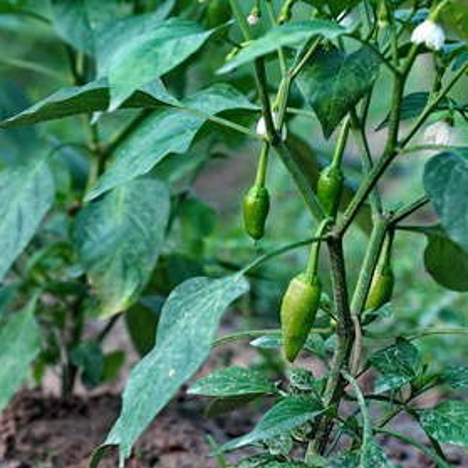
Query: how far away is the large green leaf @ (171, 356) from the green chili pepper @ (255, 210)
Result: 8.5 cm
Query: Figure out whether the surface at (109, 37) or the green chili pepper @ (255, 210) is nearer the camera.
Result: the green chili pepper @ (255, 210)
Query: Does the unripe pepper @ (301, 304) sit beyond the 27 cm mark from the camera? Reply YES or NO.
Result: YES
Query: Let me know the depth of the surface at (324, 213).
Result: 53.6 cm
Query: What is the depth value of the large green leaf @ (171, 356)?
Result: 48.8 cm
